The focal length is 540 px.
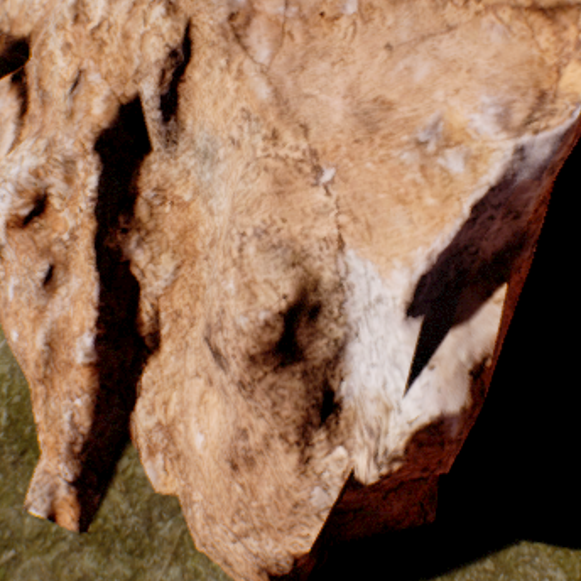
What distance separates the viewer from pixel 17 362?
19.5 meters

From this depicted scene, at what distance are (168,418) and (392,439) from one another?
323 inches

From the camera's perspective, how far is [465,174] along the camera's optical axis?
11.4 m

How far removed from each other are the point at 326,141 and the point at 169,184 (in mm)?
6723

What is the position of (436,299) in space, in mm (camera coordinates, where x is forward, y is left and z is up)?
(11335, -3096, -131)

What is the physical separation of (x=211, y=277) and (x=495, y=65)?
9105 mm

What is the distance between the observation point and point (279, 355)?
510 inches

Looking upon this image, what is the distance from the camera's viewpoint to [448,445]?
36.6 feet

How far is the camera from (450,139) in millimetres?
11711

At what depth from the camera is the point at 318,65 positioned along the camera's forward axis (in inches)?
558

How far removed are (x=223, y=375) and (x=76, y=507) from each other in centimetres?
726

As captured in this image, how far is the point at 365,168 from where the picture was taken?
39.7 ft

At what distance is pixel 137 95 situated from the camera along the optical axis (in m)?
17.2

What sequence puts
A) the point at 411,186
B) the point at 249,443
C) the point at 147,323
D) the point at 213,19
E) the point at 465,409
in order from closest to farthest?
the point at 465,409, the point at 411,186, the point at 249,443, the point at 213,19, the point at 147,323

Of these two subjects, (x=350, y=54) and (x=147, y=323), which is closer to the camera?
(x=350, y=54)

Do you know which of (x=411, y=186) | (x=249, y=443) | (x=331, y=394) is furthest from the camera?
(x=249, y=443)

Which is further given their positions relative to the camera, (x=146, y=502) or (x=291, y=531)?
(x=146, y=502)

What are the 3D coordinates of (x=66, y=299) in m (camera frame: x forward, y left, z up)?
(18.15, 7.06, -0.12)

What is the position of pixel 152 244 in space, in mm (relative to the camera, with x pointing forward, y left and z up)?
(17416, 4280, 1596)

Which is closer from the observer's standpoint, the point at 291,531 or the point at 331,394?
the point at 331,394

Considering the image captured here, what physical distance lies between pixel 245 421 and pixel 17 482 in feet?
29.8

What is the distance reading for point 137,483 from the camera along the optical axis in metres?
17.8

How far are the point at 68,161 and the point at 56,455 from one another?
9.03 m
